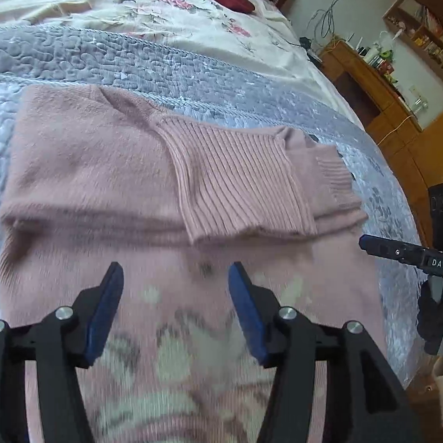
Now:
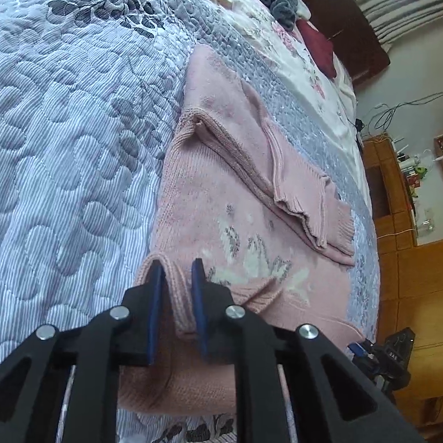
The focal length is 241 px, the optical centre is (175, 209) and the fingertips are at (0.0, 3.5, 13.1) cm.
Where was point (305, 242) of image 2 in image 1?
[281, 243]
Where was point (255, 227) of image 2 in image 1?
[167, 302]
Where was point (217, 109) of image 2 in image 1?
[47, 174]
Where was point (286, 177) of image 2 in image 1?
[203, 189]
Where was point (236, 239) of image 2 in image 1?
[131, 347]
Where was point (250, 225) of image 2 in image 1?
[156, 307]
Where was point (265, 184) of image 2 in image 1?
[170, 223]
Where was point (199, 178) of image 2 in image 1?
[41, 297]
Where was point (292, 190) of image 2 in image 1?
[221, 202]
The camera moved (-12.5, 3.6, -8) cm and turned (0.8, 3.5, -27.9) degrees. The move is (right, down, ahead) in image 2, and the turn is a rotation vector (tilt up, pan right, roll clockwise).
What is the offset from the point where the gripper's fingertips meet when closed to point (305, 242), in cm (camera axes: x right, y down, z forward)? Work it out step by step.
Match in image 1: (281, 243)
Lens distortion: too large to triangulate
Depth ≈ 31.6 cm
Right of the camera ≈ 19.1 cm
Down from the camera ≈ 4.7 cm
From the fingertips = (right, down, depth) − fingertips = (19.1, 4.7, 31.6) − (0.0, 3.5, 13.1) = (19.1, 1.2, 18.5) cm
Is that point where the fingertips would close? no
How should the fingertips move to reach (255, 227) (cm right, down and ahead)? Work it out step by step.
Match in image 1: (167, 302)
Lens distortion: small
Corrected for the turn = (167, 302) rotated by (-0.8, -3.5, 27.9) degrees = (109, 288)
Disparity in x = 109 − 255 = -146 px
Pixels from centre = 109 − 175 = -66 px
Depth = (focal length × move right − pixels from centre × move ahead) / disparity = (241 × (-12.5) − (-66) × (-8)) / (-146) = (-3012.5 − 528) / (-146) = -3540.5 / (-146) = 24.2 cm
Right of the camera ≈ 8.3 cm
Down from the camera ≈ 1.8 cm
From the fingertips = (right, down, depth) − fingertips = (8.3, 1.8, 24.2) − (0.0, 3.5, 13.1) = (8.3, -1.7, 11.1) cm
Is that point where the fingertips would close? no
